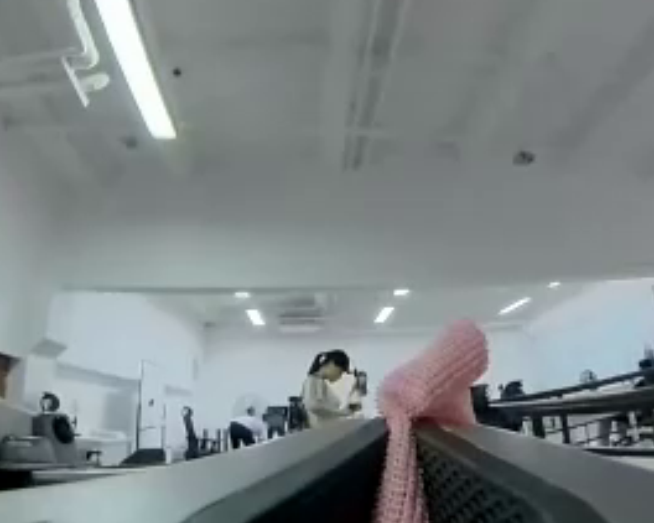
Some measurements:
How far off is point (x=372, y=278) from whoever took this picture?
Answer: I'd say 3613 mm.
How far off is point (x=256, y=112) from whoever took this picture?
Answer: I'd say 3219 mm.
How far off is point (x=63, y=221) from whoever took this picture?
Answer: I'd say 3629 mm.
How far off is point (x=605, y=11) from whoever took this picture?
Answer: I'd say 2140 mm.
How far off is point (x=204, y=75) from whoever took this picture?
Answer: I'd say 2813 mm.
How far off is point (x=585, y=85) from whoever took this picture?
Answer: I'd say 2907 mm.
